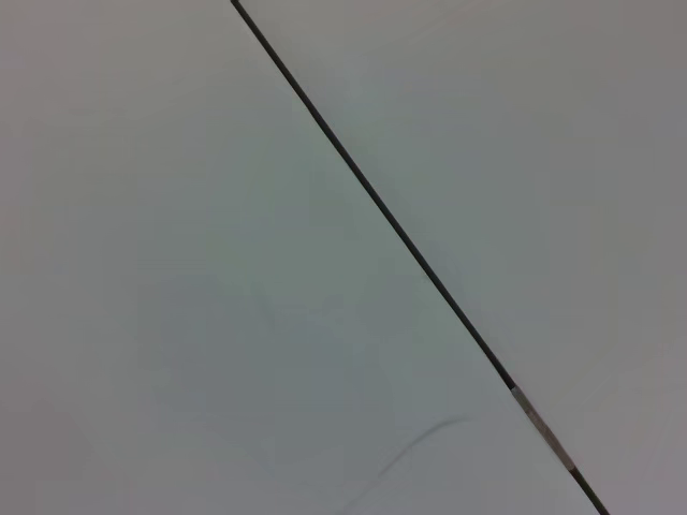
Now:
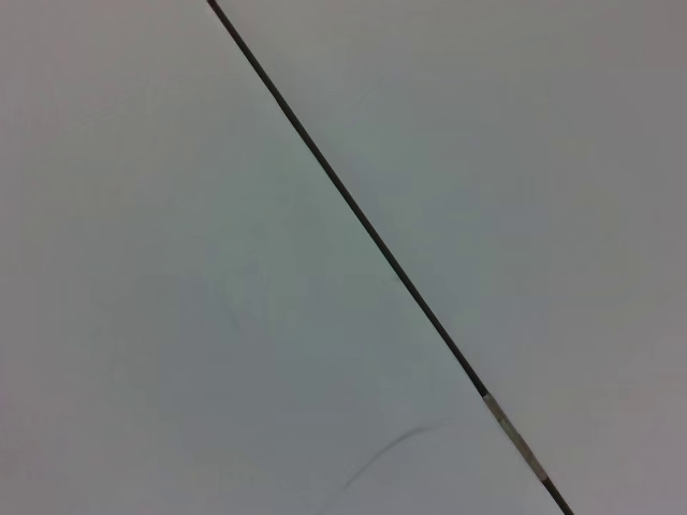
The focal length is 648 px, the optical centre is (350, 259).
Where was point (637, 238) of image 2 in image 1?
[658, 235]
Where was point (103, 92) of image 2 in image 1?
[146, 106]
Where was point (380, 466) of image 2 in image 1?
[412, 456]
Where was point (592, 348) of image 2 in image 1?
[616, 341]
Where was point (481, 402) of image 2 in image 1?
[509, 395]
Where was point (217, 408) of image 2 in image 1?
[256, 402]
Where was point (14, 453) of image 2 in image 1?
[67, 446]
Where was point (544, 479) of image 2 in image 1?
[572, 468]
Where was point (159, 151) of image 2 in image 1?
[199, 160]
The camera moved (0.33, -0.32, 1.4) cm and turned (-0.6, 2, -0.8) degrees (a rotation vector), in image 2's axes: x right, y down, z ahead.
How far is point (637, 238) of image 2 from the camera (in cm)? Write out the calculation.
In image 1: (658, 235)
Lens distortion: small
With the camera's turn undone = (658, 235) rotated by (0.6, -2, 0.8) degrees = (631, 233)
Shift in x = 631 − 637 = -6 px, too small to triangulate
Estimated depth ≈ 28.6 cm
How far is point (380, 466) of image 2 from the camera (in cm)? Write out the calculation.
In image 1: (412, 456)
Lens distortion: small
With the camera's turn undone = (412, 456) rotated by (0.6, -2, 0.8) degrees = (386, 449)
Shift in y = 449 − 466 = -17 px
Pixels from centre = 449 − 259 = 190 px
Depth = (focal length × move down − pixels from centre × move ahead) / shift = (648 × (-0.32) − 190 × 1.4) / (-17) = (-207.36 − 266) / (-17) = -473.36 / (-17) = 27.8 cm
